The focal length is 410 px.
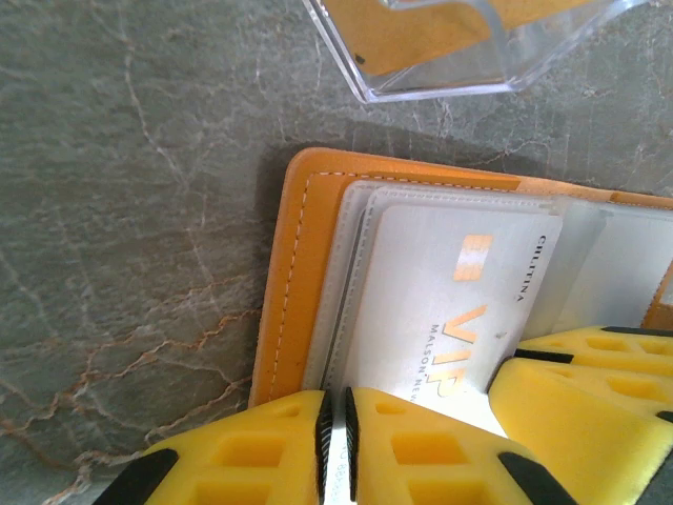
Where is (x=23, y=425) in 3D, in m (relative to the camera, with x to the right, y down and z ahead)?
(-0.053, 0.030, 0.071)

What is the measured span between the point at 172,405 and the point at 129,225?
0.126 feet

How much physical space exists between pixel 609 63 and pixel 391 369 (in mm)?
98

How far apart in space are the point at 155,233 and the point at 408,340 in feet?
0.189

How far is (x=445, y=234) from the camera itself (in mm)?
87

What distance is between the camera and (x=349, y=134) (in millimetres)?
80

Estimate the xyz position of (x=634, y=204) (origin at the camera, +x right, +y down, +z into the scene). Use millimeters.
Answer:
(94, -15, 127)

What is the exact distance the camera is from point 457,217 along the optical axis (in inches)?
3.41

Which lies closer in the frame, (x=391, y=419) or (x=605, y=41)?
(x=391, y=419)

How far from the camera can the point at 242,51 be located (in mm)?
66

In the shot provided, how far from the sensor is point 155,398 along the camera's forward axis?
0.264 feet

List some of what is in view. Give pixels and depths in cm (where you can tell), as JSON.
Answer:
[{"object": "card holder", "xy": [277, 316], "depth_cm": 8.1}, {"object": "pale card", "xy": [442, 305], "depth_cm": 9.4}, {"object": "clear box", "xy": [442, 74]}, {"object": "table", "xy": [125, 210], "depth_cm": 6.6}]

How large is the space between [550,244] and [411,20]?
0.225 feet

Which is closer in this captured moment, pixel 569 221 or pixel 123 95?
pixel 123 95

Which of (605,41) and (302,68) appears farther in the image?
(605,41)

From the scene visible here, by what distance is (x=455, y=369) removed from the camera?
0.343ft

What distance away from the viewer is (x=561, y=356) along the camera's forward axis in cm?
11.1

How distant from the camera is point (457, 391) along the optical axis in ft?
0.357
